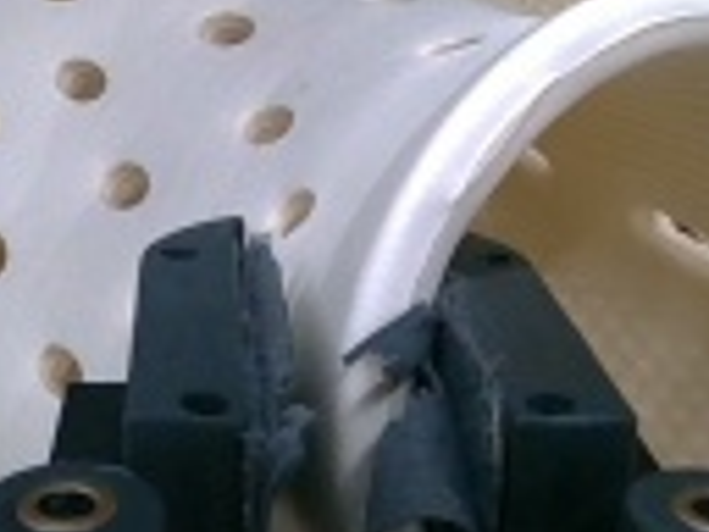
What's the distance to point (85, 218) from the camera position? Answer in mm. Return JSON. -> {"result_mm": 138}
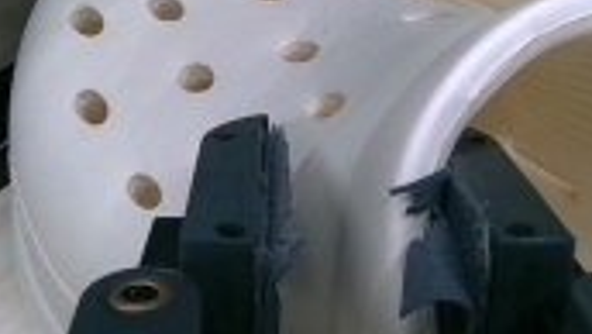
What's the distance to point (325, 108) from the camera position? Answer in mm. Return JSON. -> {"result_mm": 108}
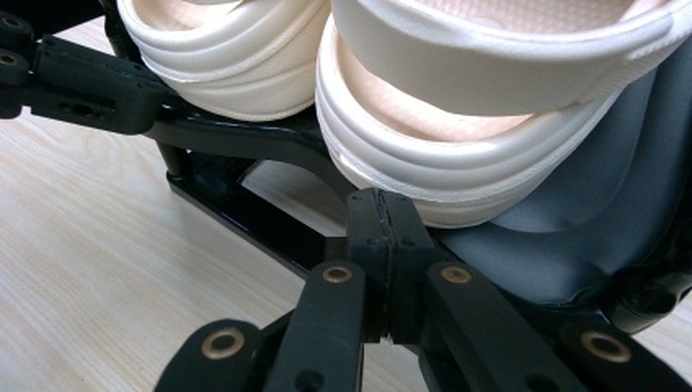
What's the distance to point (129, 124) from the camera position? Answer in mm. Return JSON. -> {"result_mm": 137}
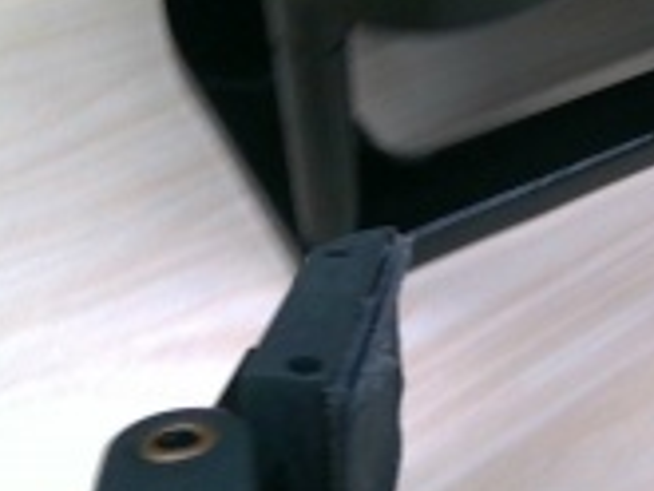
What's the distance to point (564, 390) from the camera position? Answer in mm. Return JSON. -> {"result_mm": 211}
